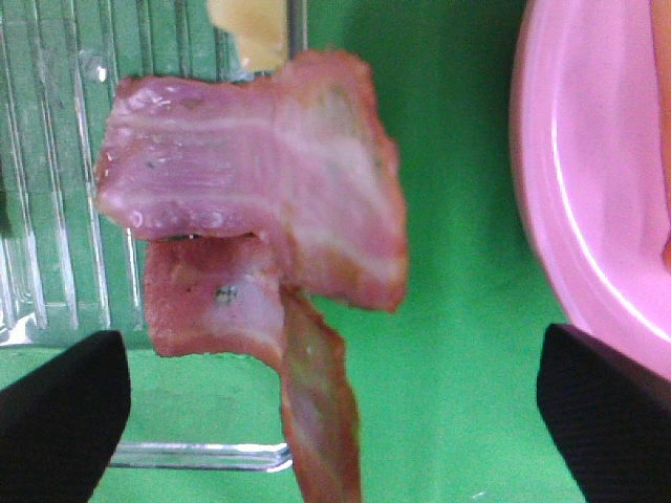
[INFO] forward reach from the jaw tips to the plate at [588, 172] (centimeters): 4.9
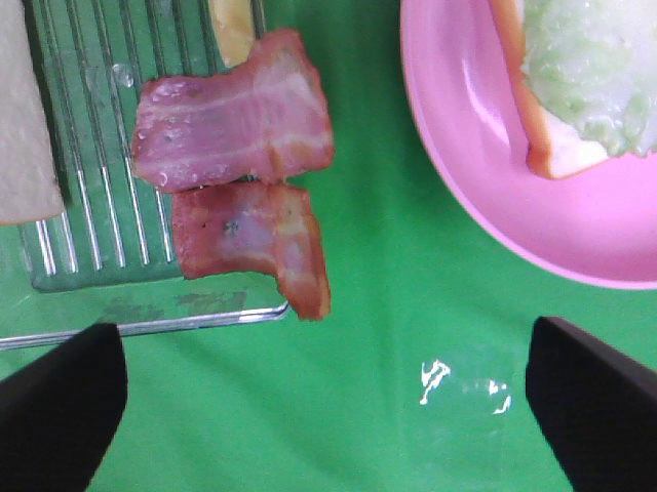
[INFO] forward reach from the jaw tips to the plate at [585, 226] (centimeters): 11.4
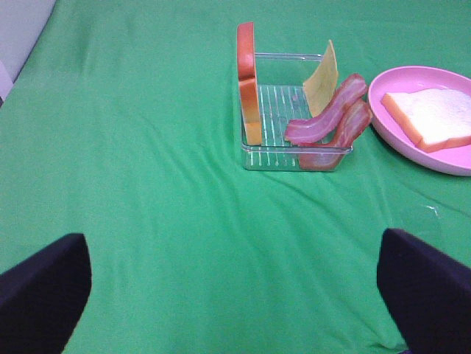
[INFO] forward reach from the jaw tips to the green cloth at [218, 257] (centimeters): 22.1
